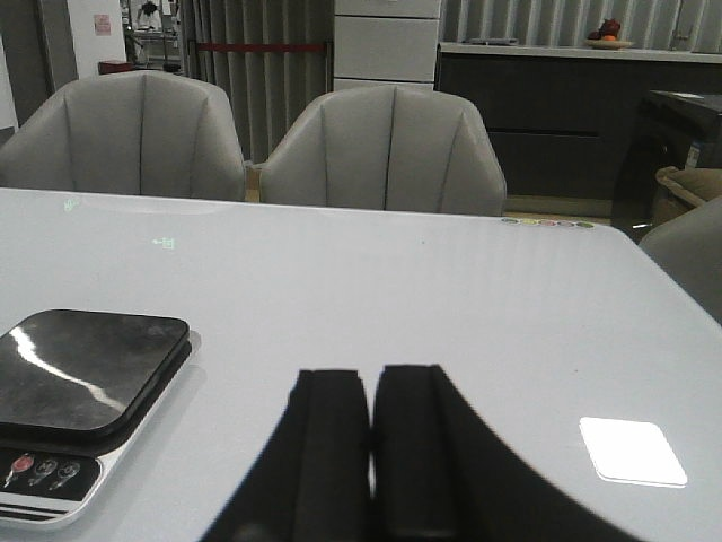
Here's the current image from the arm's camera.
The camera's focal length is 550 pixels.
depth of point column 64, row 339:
429 mm
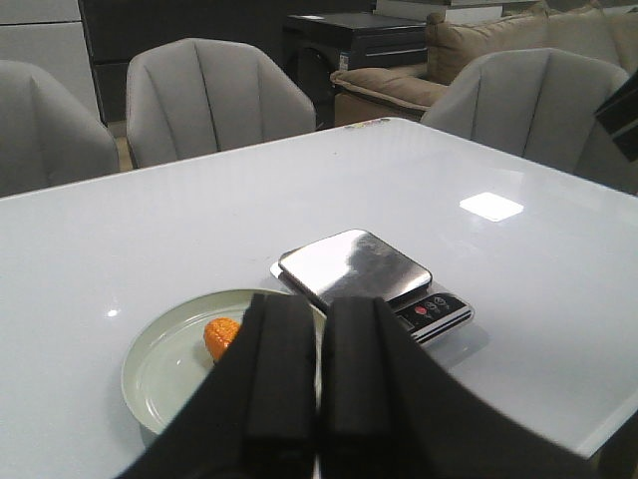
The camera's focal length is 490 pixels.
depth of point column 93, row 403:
430 mm
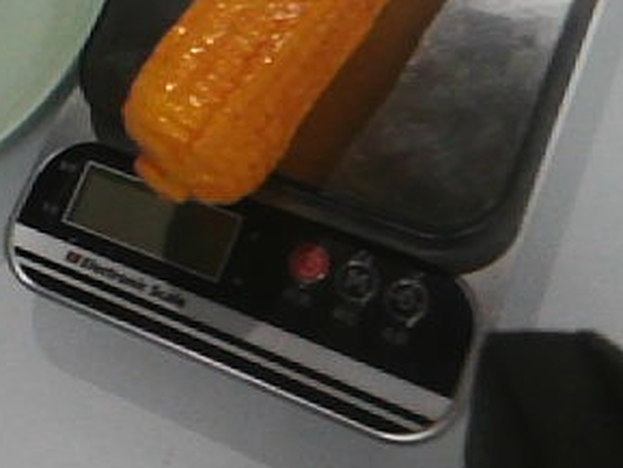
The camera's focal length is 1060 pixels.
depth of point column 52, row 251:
322 mm
